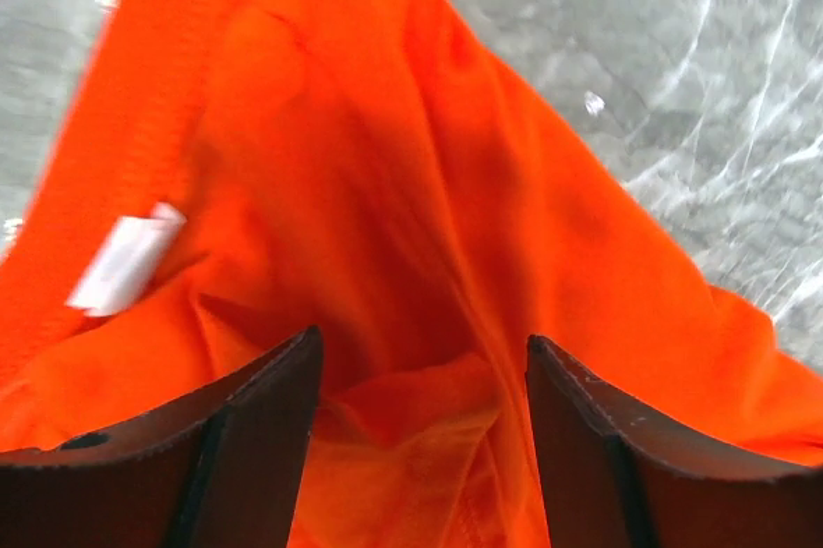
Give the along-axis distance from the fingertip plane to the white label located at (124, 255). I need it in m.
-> 0.007 metres.
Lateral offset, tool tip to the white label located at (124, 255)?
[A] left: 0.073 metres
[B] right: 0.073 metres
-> [A] left: 0.073 metres
